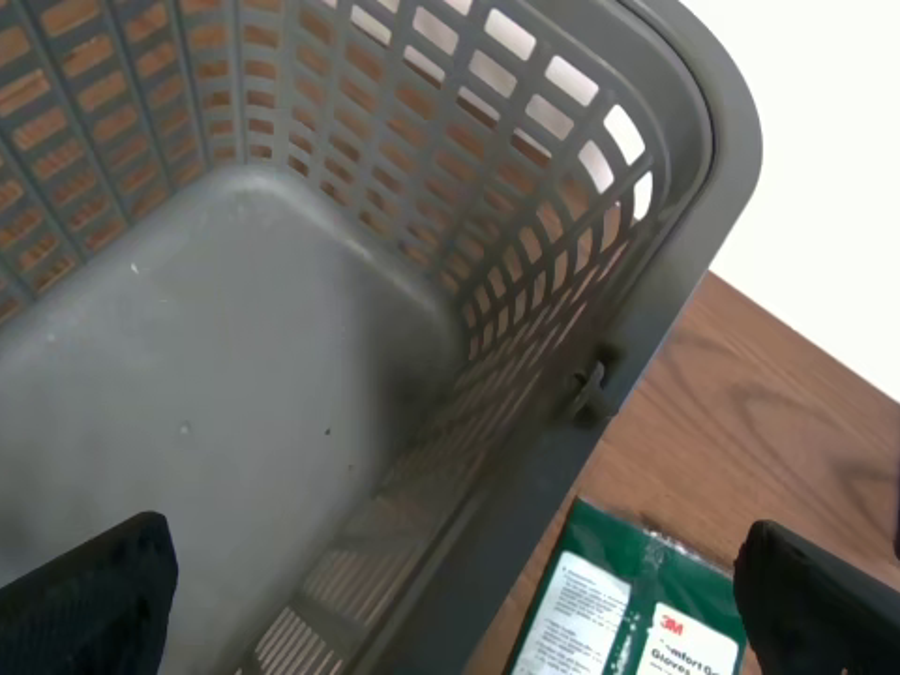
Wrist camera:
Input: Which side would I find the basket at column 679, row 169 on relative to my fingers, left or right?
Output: right
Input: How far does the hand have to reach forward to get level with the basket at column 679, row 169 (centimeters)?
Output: 17.0 centimeters
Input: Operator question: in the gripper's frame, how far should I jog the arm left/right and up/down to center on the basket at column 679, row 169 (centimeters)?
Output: right 8.6 centimeters; up 2.7 centimeters
